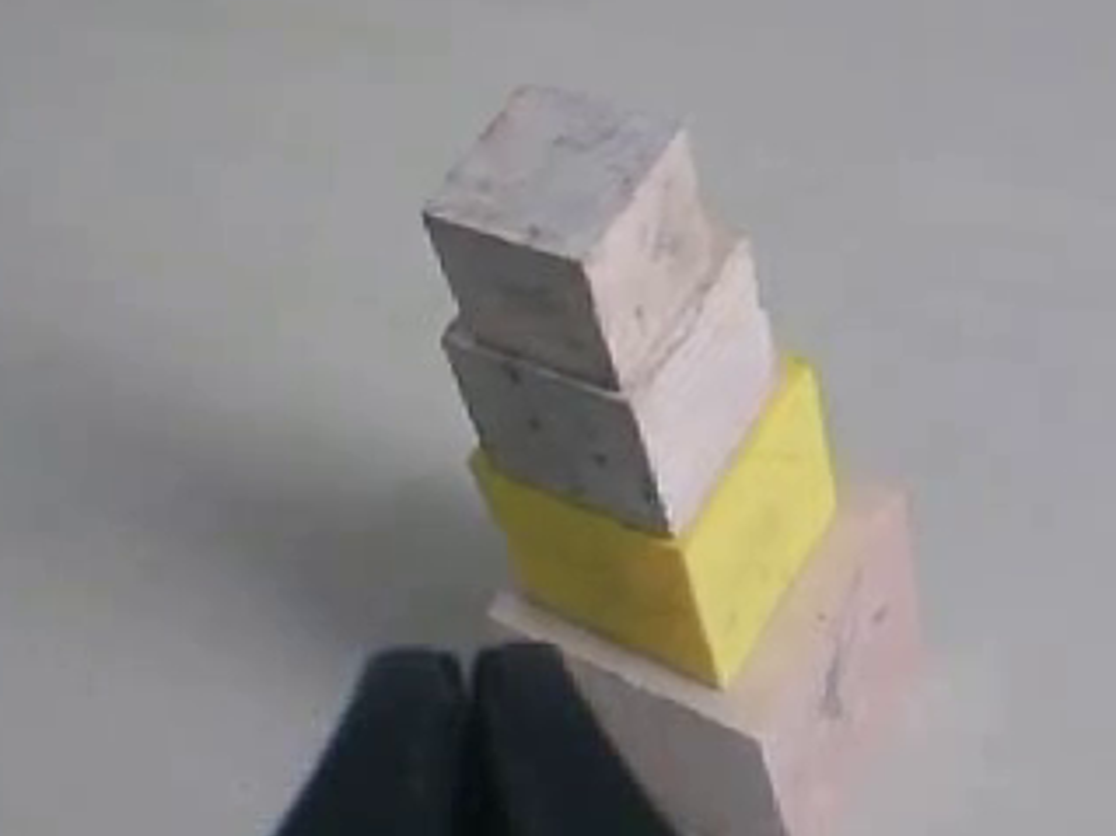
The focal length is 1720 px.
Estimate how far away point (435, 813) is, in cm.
9.3
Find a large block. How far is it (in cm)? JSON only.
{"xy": [687, 599], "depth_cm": 38.7}
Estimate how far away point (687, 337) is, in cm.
35.0
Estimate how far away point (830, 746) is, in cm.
44.7
